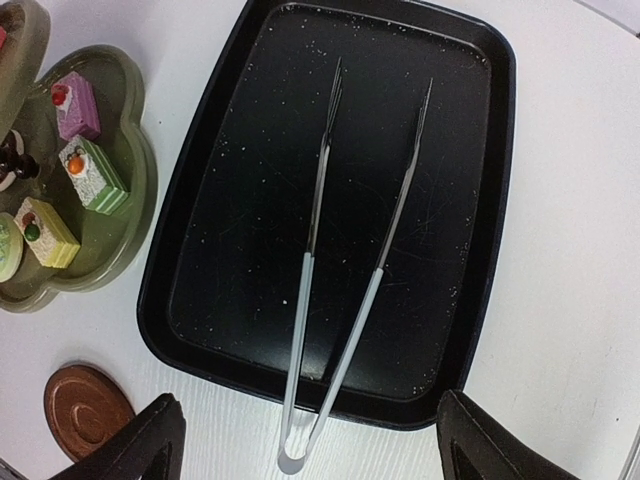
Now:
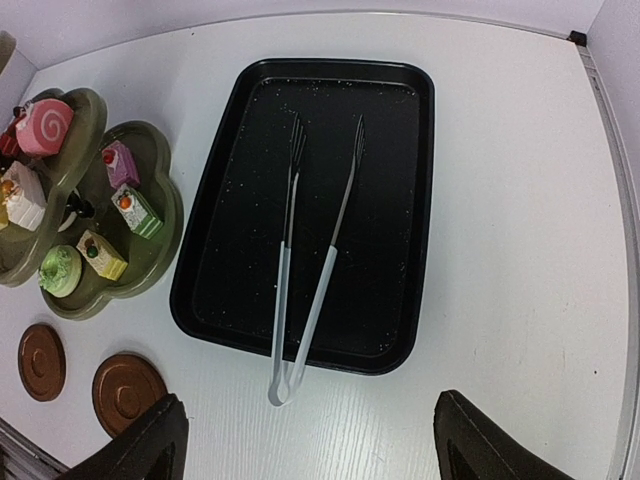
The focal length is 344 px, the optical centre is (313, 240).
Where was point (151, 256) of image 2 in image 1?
[112, 239]
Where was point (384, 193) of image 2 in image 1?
[441, 189]
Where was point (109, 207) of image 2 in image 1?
[57, 164]
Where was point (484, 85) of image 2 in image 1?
[561, 70]
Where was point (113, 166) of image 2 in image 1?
[64, 109]
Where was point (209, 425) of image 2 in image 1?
[191, 462]
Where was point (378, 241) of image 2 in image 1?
[428, 255]
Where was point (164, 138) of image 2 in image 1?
[138, 71]
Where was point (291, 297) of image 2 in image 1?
[306, 319]
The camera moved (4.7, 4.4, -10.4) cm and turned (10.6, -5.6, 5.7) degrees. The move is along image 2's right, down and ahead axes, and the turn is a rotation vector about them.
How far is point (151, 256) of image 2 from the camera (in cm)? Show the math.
Same point in image 1: (112, 239)
Lens distortion: too large to triangulate
Estimated depth ≈ 36.4 cm
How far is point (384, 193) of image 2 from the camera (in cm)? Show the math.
Same point in image 1: (441, 189)
Lens distortion: too large to triangulate
Estimated depth ≈ 34.6 cm
